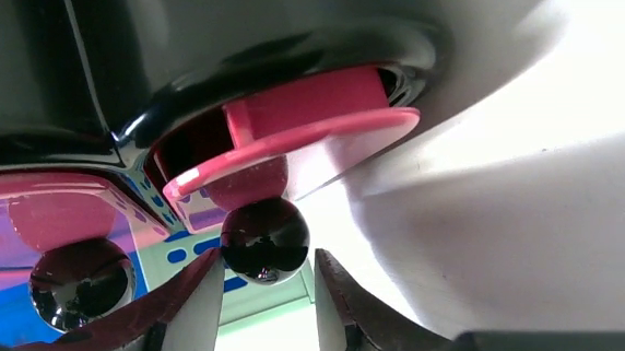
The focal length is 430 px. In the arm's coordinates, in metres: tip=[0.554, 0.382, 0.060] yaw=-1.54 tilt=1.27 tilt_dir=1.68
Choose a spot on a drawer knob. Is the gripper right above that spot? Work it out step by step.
Drawer knob: pixel (266, 241)
Spot straight below the gripper: (358, 235)
Gap right in the image ≈ 0.001 m
Gap up in the image ≈ 0.016 m
Image right, in the arm's axes = (cos(yaw), sin(yaw)) = (cos(-1.54), sin(-1.54)) = (0.031, -1.000)
Image up, in the arm's axes = (-sin(yaw), cos(yaw)) = (1.000, 0.031)
Move = gap right × image right + gap up × image up = 0.001 × (0.031, -1.000) + 0.016 × (1.000, 0.031) = (0.016, -0.001) m
Goal = tip + move = (0.554, 0.382) + (0.016, -0.001) = (0.570, 0.381) m
Distance to move = √(0.016² + (-0.001)²) = 0.016 m
Lined up (within 0.02 m)? 0.016 < 0.02, so yes
